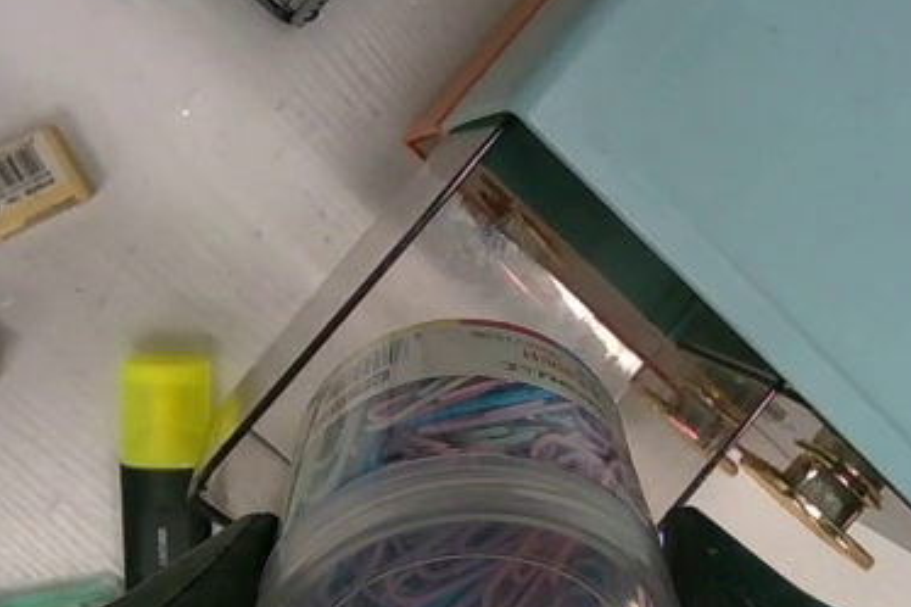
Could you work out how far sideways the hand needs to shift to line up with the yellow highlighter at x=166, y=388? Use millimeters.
Left: 96 millimeters

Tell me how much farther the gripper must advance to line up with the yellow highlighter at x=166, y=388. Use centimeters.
10.8 centimeters

